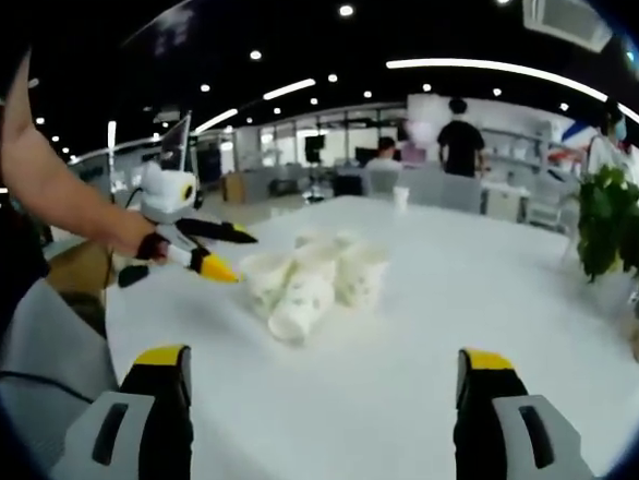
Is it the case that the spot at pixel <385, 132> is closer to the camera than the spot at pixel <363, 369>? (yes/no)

no

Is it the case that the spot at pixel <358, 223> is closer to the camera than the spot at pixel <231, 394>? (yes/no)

no

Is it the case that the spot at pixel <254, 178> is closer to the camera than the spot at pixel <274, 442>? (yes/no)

no

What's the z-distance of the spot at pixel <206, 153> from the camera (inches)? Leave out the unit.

196.1

